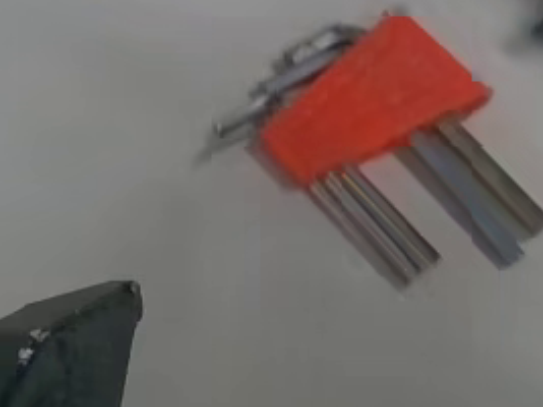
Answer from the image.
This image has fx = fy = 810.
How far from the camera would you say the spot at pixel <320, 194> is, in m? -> About 0.168 meters.
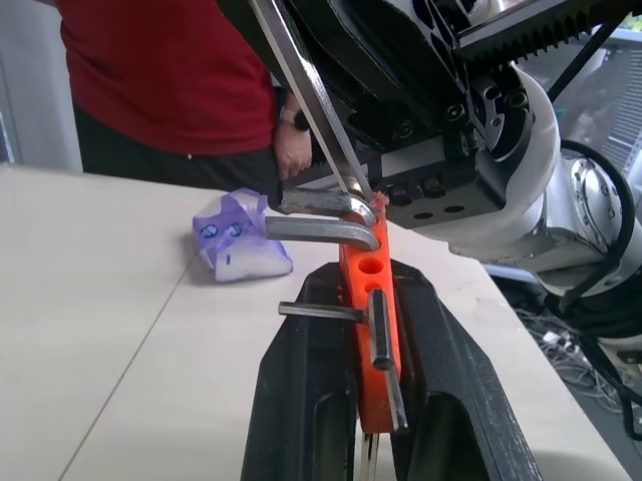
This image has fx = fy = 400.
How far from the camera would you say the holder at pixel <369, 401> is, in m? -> About 0.064 meters.
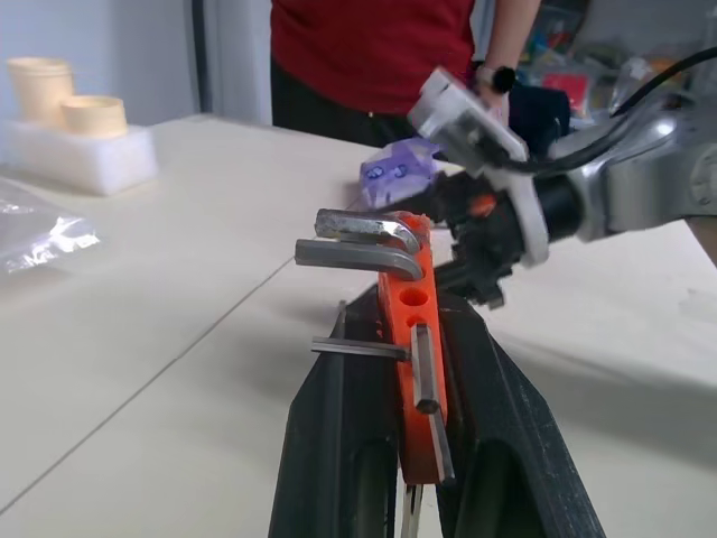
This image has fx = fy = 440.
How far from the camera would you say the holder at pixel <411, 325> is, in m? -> About 0.072 meters.
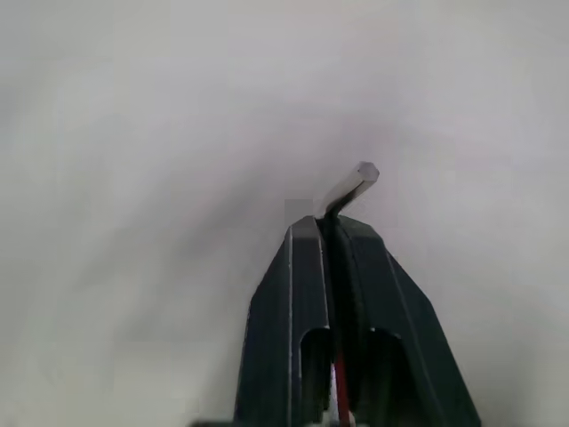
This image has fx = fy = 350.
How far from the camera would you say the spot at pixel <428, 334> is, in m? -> About 0.060 meters.
